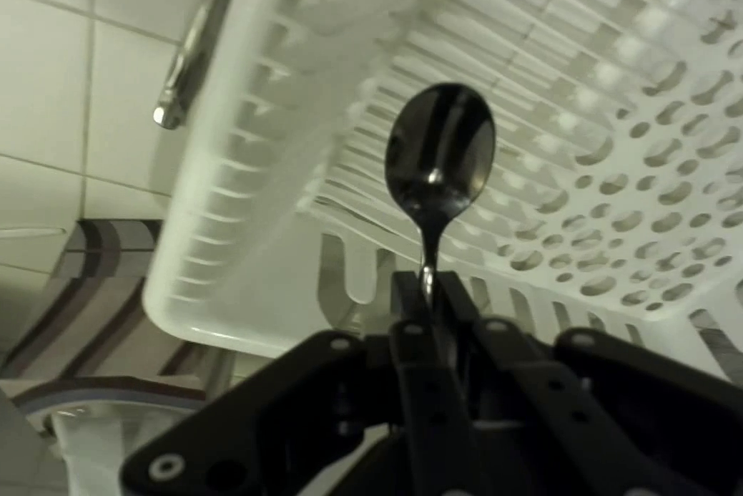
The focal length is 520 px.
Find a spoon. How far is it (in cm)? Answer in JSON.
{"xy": [440, 149], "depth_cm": 15.6}
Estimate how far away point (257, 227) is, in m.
0.274
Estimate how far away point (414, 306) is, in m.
0.141
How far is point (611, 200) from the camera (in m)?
0.364
